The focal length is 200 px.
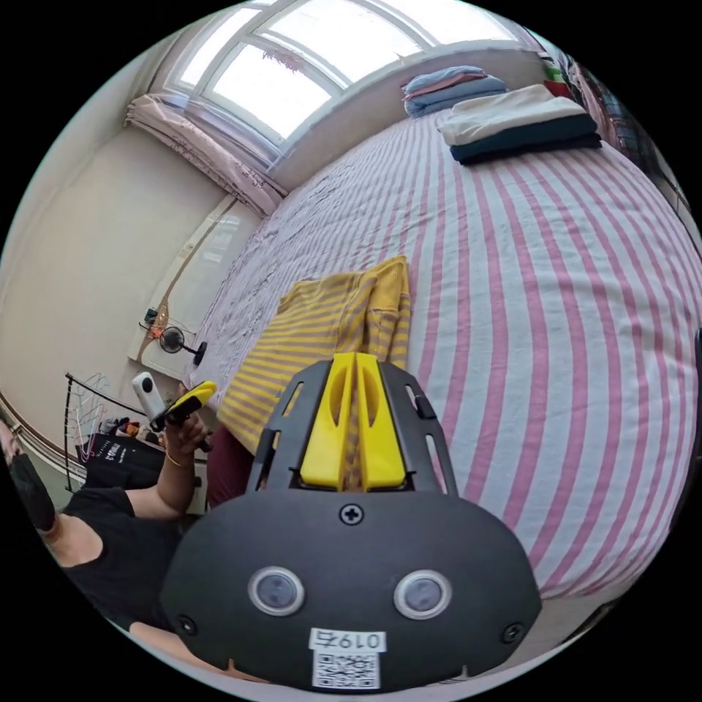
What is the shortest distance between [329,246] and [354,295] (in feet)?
1.371

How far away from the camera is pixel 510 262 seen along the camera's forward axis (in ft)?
0.708

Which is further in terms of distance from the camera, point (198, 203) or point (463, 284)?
point (198, 203)

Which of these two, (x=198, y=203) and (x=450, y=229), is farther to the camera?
(x=198, y=203)

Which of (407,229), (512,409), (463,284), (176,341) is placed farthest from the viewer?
(176,341)

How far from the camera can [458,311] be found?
0.830 ft

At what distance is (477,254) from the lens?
0.257 metres

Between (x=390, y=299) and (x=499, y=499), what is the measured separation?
0.291 m

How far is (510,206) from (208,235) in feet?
9.799

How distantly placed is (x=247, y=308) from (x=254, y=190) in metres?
2.229

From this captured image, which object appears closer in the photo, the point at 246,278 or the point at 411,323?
the point at 411,323

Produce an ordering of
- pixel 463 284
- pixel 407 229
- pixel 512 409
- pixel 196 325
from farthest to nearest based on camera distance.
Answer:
pixel 196 325
pixel 407 229
pixel 463 284
pixel 512 409

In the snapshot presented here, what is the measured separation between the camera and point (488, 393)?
189 millimetres

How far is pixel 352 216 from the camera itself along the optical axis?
2.069 feet

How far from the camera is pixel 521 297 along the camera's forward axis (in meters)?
0.194

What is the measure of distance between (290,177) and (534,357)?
10.159ft

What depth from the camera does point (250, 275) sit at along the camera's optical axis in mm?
1355

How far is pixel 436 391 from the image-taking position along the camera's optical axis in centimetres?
23.4

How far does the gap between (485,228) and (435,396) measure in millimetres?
288

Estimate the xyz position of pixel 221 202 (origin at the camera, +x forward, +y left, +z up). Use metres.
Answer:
(1.984, 1.809, 2.094)

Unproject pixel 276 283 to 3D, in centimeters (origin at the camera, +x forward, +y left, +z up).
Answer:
(82.2, 33.5, 31.5)

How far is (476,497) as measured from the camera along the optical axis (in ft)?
0.500

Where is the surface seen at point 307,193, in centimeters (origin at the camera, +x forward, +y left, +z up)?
(143.1, 40.3, 141.4)
